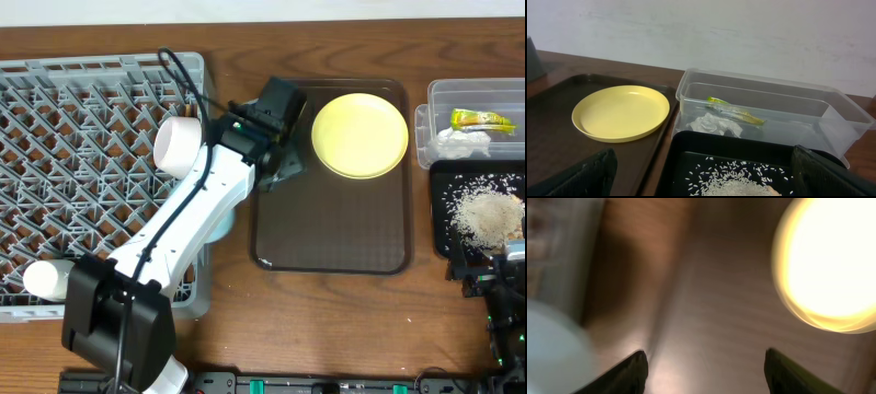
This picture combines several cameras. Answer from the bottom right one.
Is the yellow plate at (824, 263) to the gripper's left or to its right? right
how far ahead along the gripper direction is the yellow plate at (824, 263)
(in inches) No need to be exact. 6
